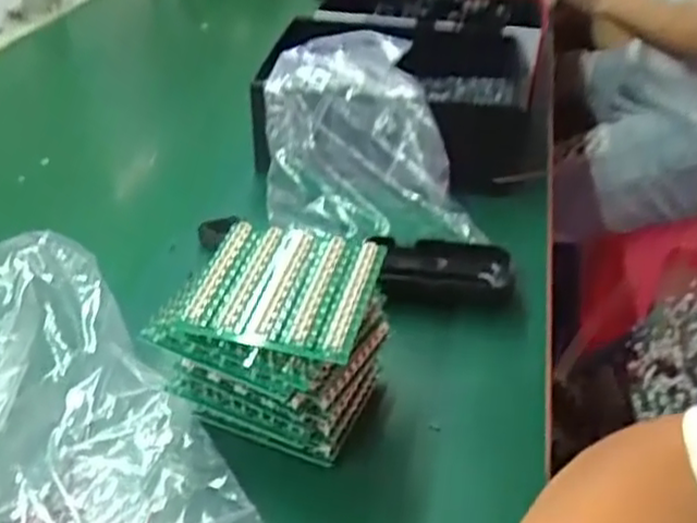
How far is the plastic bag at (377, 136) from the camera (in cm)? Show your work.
Opposite edges: (268, 221), (474, 222)
Physical span ≈ 16.6 cm
Span in pixels = √((474 − 268)² + (222 − 221)²) = 206 px
Focal length ≈ 730 px
Depth = focal length × physical span ÷ span in pixels = 730 × 16.6 ÷ 206 = 58.8 cm
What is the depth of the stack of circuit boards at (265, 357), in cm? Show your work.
Opposite edges: (153, 316), (370, 398)
Physical span ≈ 12.6 cm
Span in pixels = √((370 − 153)² + (398 − 316)²) = 232 px
Depth = focal length × physical span ÷ span in pixels = 730 × 12.6 ÷ 232 = 39.6 cm
